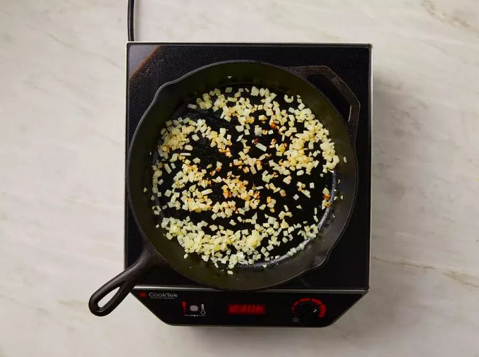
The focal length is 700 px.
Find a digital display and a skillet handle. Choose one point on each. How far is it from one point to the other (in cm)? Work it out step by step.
Digital display: pixel (246, 309), depth ≈ 100.6 cm
Skillet handle: pixel (334, 93), depth ≈ 97.4 cm
Gap across the image ≈ 33.0 cm
Depth gap = 100.6 - 97.4 = 3.2 cm
Total distance = √(gap across the image² + depth gap²) = √(33.0² + 3.2²) = 33.2 cm
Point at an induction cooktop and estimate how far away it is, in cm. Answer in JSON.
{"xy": [305, 288], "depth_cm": 98.9}
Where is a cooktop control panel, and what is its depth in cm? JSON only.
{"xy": [246, 305], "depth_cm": 100.5}
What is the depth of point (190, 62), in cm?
98.1
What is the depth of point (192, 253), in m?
0.99
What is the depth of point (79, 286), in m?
1.07
